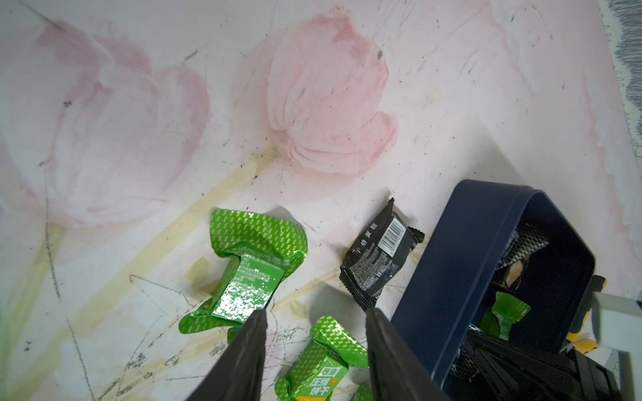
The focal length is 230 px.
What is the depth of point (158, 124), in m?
0.129
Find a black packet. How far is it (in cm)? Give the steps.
Pixel: (382, 247)
Edges: (350, 292), (402, 222)
Apparent span = sqrt((402 - 350)^2 + (292 - 222)^2) = 87 px
Physical span ≈ 6.8 cm
Distance = focal length * physical span / apparent span = 230 * 6.8 / 87 = 18.0 cm
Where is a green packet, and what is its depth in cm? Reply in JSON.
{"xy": [264, 243], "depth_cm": 15.7}
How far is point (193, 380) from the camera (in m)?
0.160
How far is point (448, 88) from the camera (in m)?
0.208
